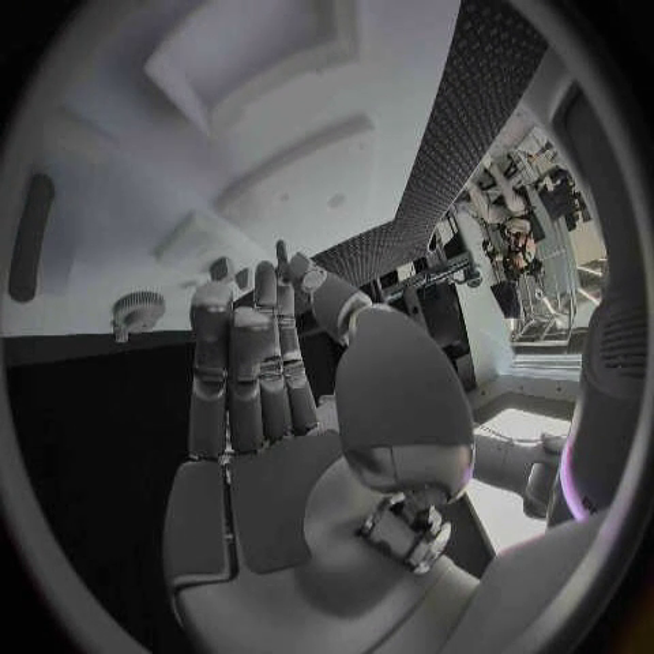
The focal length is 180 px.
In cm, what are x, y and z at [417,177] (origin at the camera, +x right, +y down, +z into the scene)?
(10.9, -13.5, 16.6)

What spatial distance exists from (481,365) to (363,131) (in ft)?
12.945

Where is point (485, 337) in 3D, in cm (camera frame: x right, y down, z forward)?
(284.1, 15.1, 243.4)

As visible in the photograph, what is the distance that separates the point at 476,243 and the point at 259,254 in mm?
3124

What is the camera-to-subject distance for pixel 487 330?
2384 mm

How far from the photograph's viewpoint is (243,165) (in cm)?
8.8

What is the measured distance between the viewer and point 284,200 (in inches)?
4.99

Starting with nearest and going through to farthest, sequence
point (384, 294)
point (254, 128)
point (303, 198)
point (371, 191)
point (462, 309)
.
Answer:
point (254, 128), point (303, 198), point (371, 191), point (384, 294), point (462, 309)

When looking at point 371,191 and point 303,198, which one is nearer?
point 303,198

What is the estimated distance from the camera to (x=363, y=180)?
13.7cm

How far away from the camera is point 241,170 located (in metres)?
0.091

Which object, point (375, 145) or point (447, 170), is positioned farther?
point (447, 170)

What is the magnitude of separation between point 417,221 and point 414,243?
0.123 m

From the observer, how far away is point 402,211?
0.233 metres

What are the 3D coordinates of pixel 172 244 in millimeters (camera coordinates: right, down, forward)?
(-116, -51, 110)

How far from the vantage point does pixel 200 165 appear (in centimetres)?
7.3

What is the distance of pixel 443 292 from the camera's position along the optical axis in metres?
1.025

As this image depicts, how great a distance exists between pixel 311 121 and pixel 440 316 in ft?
3.929

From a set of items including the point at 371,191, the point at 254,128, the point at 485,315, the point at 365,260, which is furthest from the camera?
the point at 485,315

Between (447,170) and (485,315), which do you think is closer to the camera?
(447,170)

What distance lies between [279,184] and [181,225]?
0.074 m

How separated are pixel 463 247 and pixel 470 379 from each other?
124.38 inches

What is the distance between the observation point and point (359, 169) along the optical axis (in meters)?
0.121
